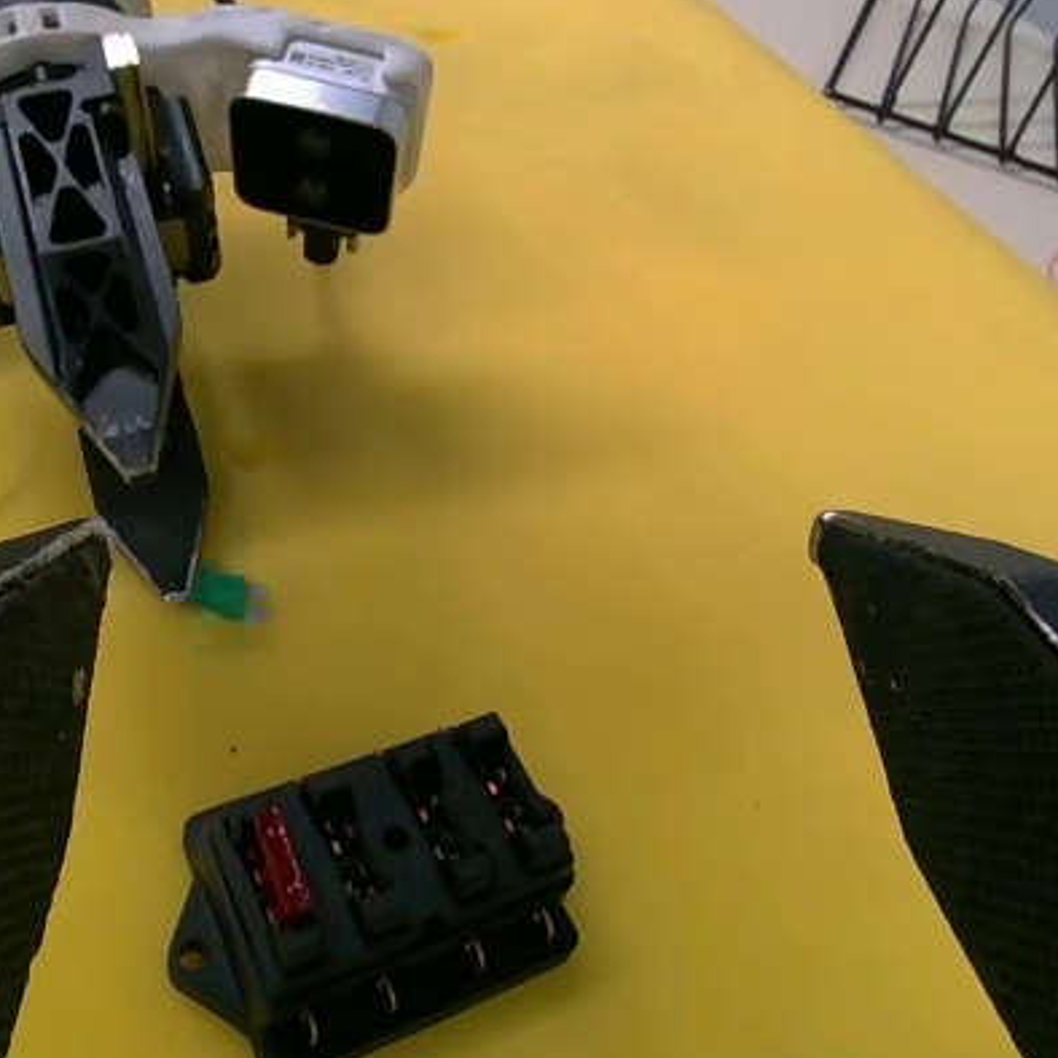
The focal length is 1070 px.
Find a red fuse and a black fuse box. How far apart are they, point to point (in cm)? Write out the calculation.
Red fuse: at (280, 876), depth ≈ 17.9 cm
Black fuse box: at (377, 895), depth ≈ 18.5 cm
Gap in the image plane ≈ 1.7 cm
Depth gap = 18.5 − 17.9 = 0.6 cm
Straight-line distance = √(gap in the image plane² + depth gap²) = √(1.7² + 0.6²) = 1.8 cm
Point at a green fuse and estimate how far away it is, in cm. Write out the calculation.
Location: (226, 594)
Opposite edges: (194, 584), (266, 607)
Size in the image = √((266 − 194)² + (607 − 584)²) = 76 px
Physical size ≈ 1.8 cm
Depth = focal length × physical size / size in the image = 1070 × 1.8 / 76 = 25.3 cm
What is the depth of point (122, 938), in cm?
19.7
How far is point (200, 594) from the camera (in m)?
0.252
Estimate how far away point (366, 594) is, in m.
0.261
